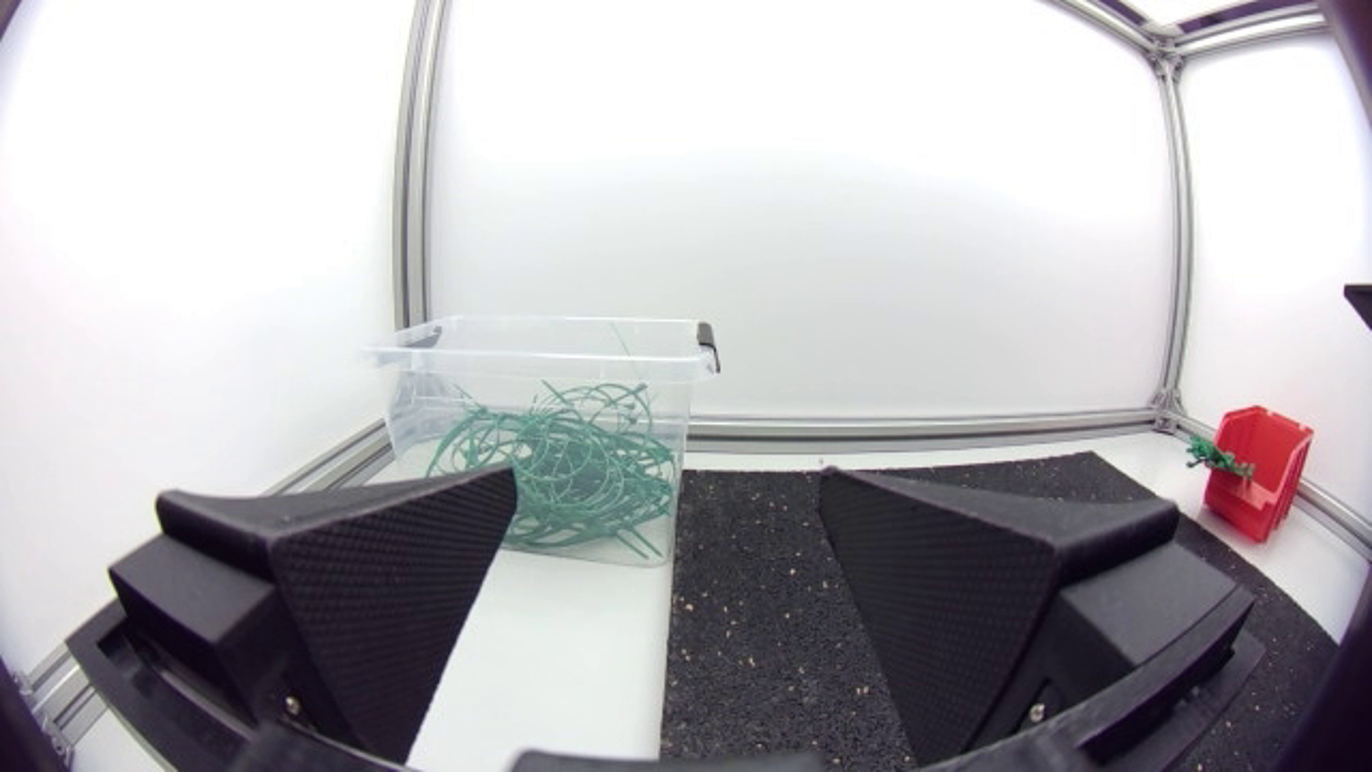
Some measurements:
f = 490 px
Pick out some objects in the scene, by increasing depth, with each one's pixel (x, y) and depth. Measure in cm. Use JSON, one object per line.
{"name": "black rubber mat", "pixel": [770, 648], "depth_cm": 25.5}
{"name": "clear plastic bin", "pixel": [592, 417], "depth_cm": 32.7}
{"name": "green cable", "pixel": [588, 464], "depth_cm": 34.0}

